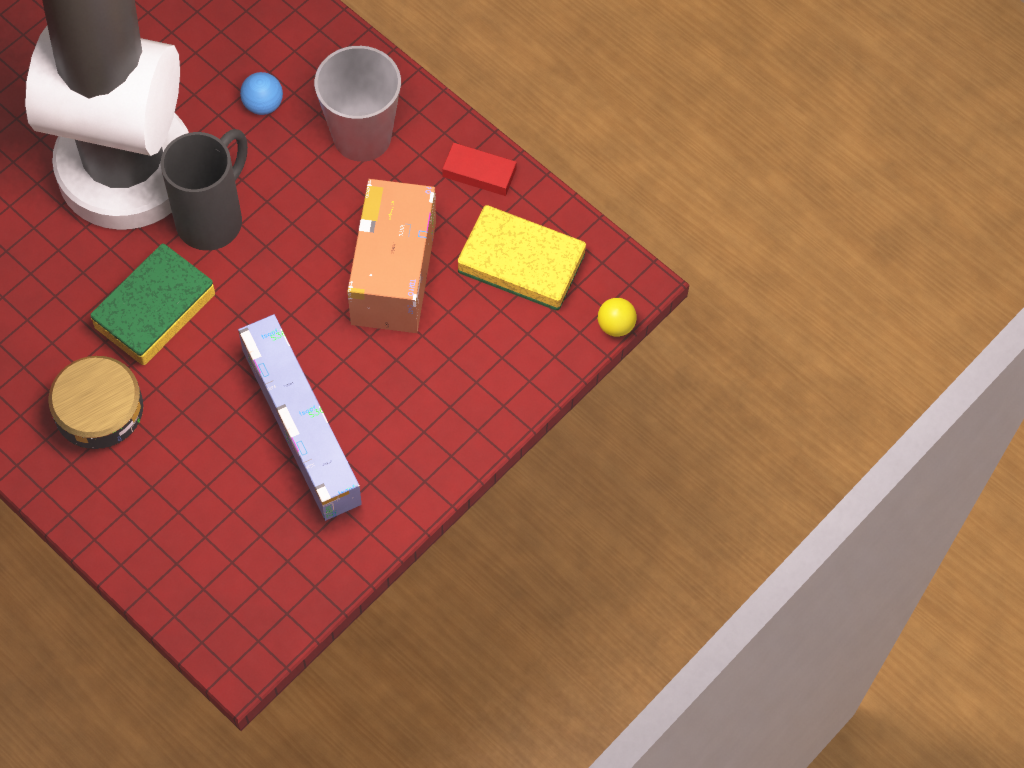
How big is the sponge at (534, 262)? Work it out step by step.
Real span ≈ 11.1 cm
Edges: (469, 237), (574, 277)
Span in the image = sqrt((574 - 469)^2 + (277 - 237)^2) = 112 px
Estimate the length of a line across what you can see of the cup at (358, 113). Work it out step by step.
Real span ≈ 11.5 cm
Edges: (358, 46), (358, 160)
Span in the image = 160 - 46 = 114 px
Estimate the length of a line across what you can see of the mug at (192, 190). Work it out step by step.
Real span ≈ 6.8 cm
Edges: (166, 190), (236, 190)
Span in the image = 236 - 166 = 70 px
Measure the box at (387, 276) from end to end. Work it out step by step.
Real span ≈ 14.2 cm
Edges: (379, 328), (404, 183)
Span in the image = sqrt((404 - 379)^2 + (328 - 183)^2) = 147 px
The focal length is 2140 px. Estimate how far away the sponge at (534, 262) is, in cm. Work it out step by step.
Depth = focal length * real span / span in the image = 2140 * 11.1 / 112 = 212.1 cm
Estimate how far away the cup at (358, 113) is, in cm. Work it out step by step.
Depth = focal length * real span / span in the image = 2140 * 11.5 / 114 = 215.9 cm
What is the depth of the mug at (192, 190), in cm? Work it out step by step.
Depth = focal length * real span / span in the image = 2140 * 6.8 / 70 = 207.9 cm
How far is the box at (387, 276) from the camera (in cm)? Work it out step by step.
Depth = focal length * real span / span in the image = 2140 * 14.2 / 147 = 206.7 cm
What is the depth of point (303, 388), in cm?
200.1
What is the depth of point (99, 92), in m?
1.959
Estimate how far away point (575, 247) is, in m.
2.097
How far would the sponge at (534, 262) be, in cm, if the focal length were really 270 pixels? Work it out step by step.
Depth = focal length * real span / span in the image = 270 * 11.1 / 112 = 26.8 cm
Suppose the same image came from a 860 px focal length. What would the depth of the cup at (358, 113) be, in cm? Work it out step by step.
Depth = focal length * real span / span in the image = 860 * 11.5 / 114 = 86.8 cm
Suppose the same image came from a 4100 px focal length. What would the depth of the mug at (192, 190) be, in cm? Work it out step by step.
Depth = focal length * real span / span in the image = 4100 * 6.8 / 70 = 398.3 cm
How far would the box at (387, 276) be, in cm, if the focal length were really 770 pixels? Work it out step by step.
Depth = focal length * real span / span in the image = 770 * 14.2 / 147 = 74.4 cm
